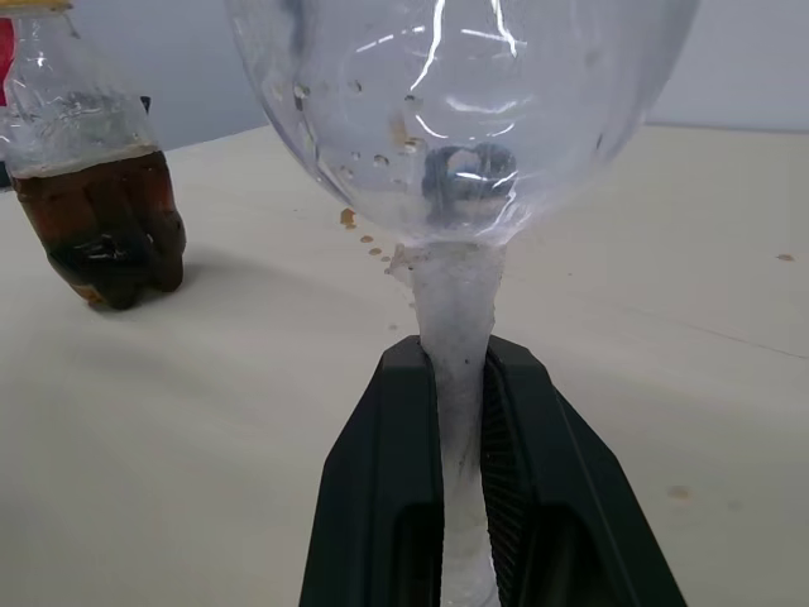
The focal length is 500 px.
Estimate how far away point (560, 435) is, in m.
0.067
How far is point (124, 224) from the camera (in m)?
0.240
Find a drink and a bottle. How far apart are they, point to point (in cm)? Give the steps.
Drink: pixel (105, 220), depth ≈ 23.4 cm
Bottle: pixel (85, 161), depth ≈ 22.0 cm
Difference in the image plane ≈ 2.4 cm
Depth difference = 23.4 - 22.0 = 1.4 cm
Total distance = √(difference in the image plane² + depth difference²) = √(2.4² + 1.4²) = 2.8 cm
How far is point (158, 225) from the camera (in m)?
0.253
